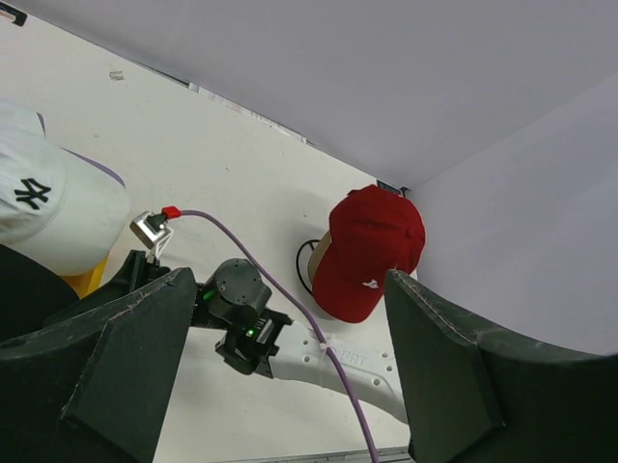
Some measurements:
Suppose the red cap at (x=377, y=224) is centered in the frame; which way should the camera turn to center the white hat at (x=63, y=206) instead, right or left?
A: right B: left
B
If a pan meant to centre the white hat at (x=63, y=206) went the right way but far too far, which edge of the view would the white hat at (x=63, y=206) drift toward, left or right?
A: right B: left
A
